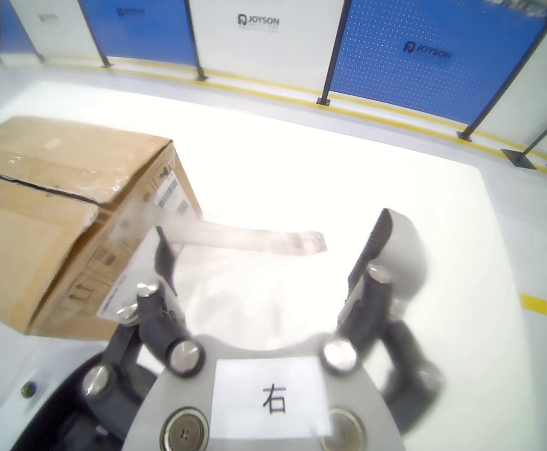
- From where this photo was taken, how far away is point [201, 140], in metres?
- roughly 0.51 metres
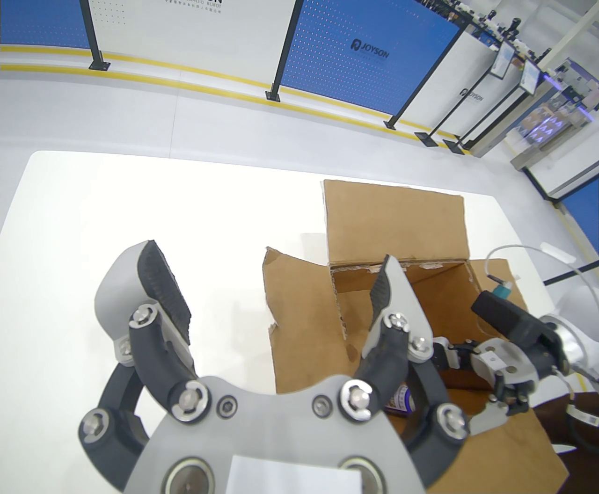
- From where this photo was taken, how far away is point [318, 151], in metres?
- roughly 1.98 metres
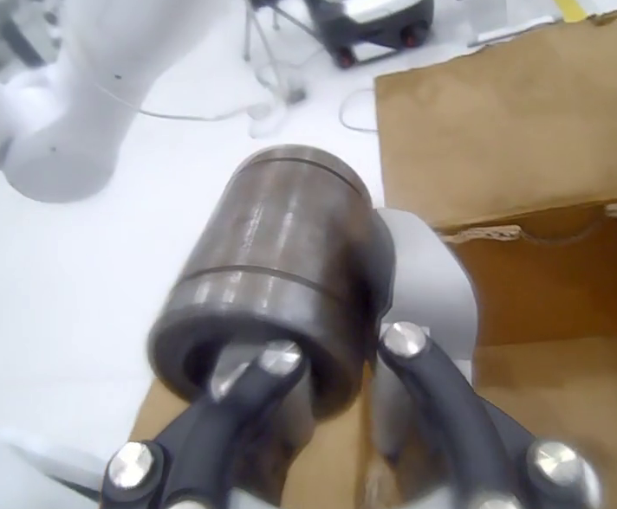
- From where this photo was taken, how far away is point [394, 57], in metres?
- roughly 2.43 metres
